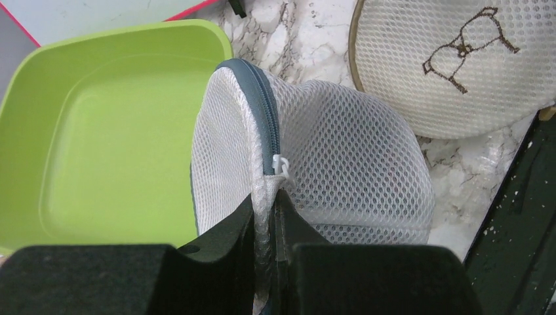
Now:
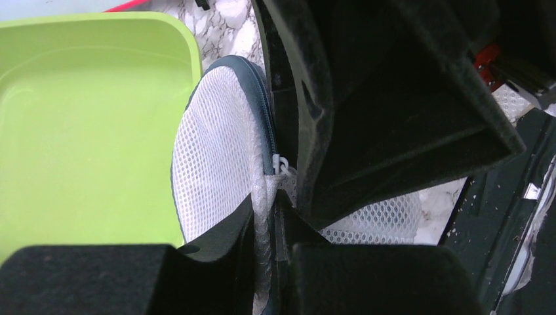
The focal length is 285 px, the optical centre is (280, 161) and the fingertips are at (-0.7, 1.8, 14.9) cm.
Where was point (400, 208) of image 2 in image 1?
[410, 199]
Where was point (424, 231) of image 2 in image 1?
[457, 229]
